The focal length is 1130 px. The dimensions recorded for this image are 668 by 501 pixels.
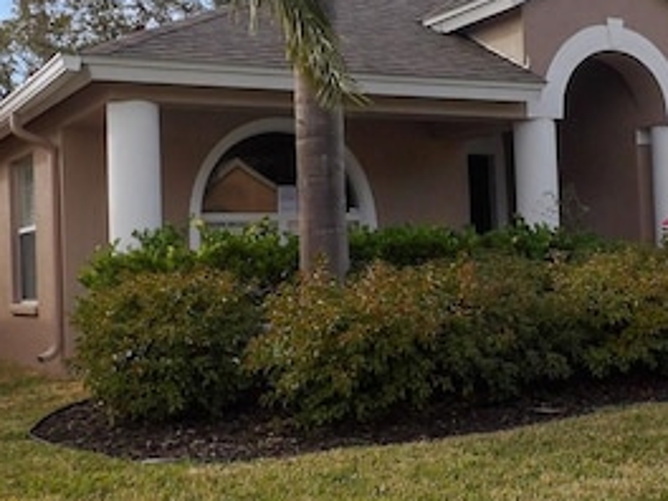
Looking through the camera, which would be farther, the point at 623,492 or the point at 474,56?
the point at 474,56

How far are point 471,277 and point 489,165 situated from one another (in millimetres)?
6994

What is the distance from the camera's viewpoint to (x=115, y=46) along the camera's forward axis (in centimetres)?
1080

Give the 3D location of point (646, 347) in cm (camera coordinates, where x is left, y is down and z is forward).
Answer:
(-254, 79, 895)

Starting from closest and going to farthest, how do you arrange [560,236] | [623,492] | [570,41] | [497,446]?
[623,492], [497,446], [560,236], [570,41]

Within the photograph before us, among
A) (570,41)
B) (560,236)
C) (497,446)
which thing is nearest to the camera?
(497,446)

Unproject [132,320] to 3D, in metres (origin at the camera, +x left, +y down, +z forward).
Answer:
(1.46, 0.51, 8.51)

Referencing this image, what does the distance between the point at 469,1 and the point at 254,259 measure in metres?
5.62

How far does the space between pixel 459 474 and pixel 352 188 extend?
779cm

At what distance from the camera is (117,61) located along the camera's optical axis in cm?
1065

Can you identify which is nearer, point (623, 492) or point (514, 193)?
point (623, 492)

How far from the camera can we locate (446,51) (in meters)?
13.1

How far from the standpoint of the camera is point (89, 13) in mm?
35767

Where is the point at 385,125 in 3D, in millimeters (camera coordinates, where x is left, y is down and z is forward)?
(-655, -1554, 13952)

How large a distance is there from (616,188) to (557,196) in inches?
82.3

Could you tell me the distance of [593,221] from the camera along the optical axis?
49.6 ft

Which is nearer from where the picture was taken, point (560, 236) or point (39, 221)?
point (560, 236)

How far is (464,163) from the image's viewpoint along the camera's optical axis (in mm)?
14474

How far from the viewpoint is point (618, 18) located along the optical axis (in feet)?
43.9

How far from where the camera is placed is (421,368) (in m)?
7.94

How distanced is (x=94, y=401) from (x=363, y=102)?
3371 millimetres

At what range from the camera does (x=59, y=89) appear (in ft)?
37.0

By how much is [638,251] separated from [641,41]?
4.56 m
